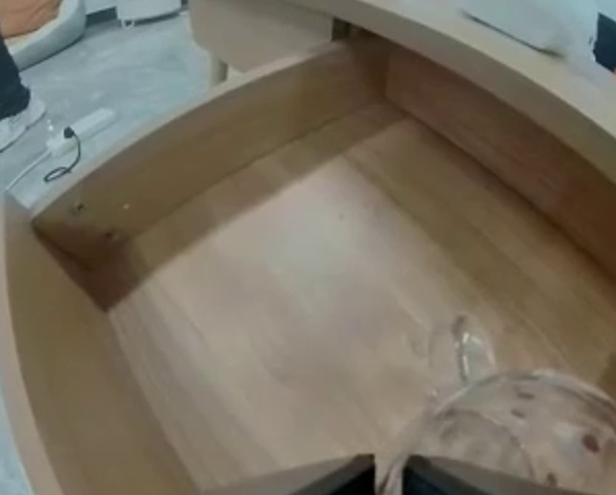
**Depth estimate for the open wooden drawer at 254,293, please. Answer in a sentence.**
From the viewpoint of this photo, the open wooden drawer at 254,293 is 0.192 meters away.

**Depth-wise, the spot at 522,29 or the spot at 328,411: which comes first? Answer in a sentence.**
Out of the spot at 522,29 and the spot at 328,411, closest to the camera is the spot at 328,411.

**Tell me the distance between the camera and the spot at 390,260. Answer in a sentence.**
The camera's distance to the spot at 390,260 comes out to 0.190 meters.

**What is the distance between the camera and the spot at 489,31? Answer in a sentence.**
The range from the camera to the spot at 489,31 is 0.180 meters.

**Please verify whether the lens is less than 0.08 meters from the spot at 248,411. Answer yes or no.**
no

